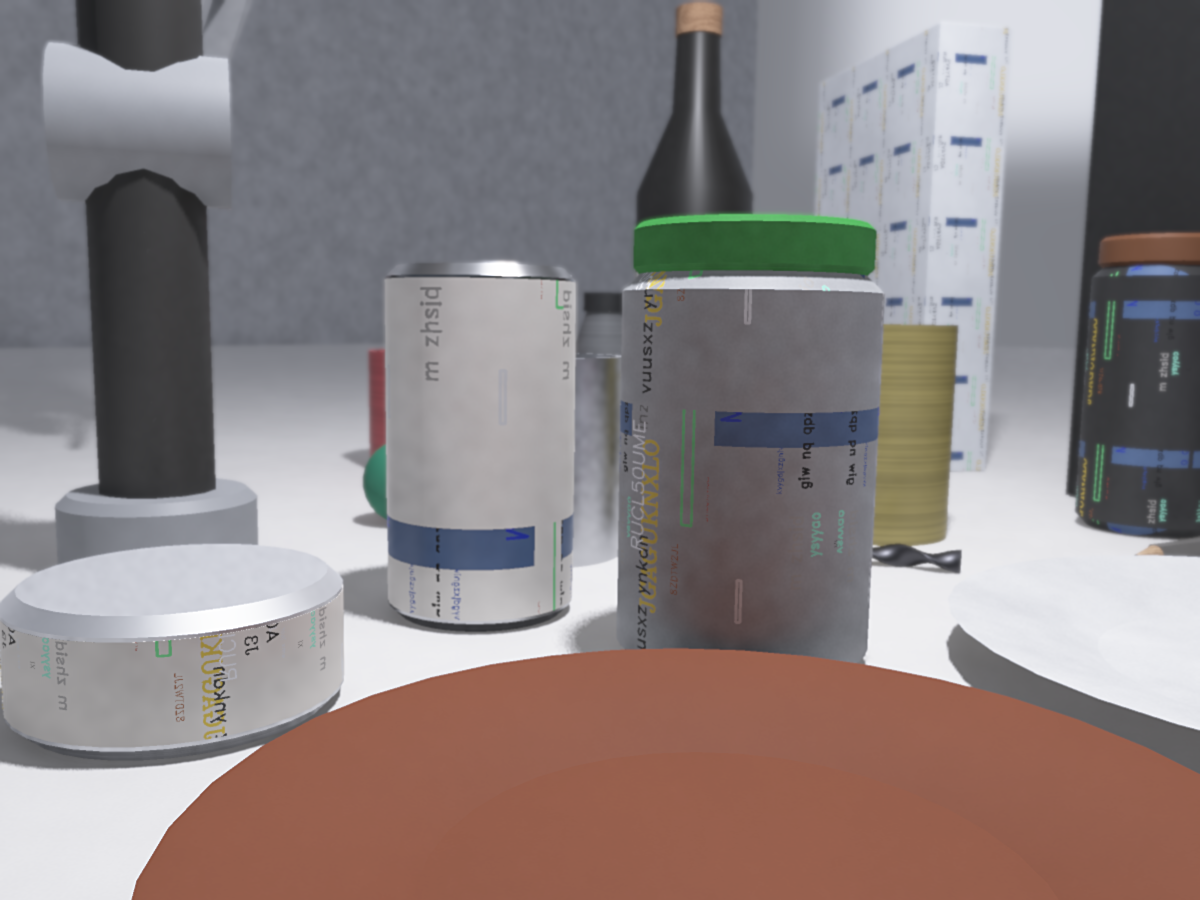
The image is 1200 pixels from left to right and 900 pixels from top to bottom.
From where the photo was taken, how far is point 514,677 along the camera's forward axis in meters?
0.263

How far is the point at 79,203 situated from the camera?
9.600ft

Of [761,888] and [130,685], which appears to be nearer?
[761,888]

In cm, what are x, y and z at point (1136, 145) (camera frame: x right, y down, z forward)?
(30.4, -17.2, 58.5)

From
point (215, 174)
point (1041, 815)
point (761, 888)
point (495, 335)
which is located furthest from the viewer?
point (215, 174)

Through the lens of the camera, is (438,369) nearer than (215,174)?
Yes

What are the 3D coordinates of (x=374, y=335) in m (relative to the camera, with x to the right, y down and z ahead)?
(-0.822, -0.418, 3.767)

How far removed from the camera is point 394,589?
0.355 m

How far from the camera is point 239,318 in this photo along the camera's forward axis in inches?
131.62

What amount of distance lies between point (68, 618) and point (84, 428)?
769 millimetres

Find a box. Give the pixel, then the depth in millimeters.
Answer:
(928, 190), 708 millimeters

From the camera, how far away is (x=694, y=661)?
0.907 feet

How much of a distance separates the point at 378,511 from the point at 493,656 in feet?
0.683

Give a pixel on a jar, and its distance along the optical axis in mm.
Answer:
(749, 435), 278 mm

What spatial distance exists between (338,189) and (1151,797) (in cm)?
366.8

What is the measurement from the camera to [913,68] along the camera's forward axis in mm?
725

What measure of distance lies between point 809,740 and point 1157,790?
73 millimetres

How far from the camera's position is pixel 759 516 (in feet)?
0.921

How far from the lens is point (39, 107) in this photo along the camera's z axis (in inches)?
111.10
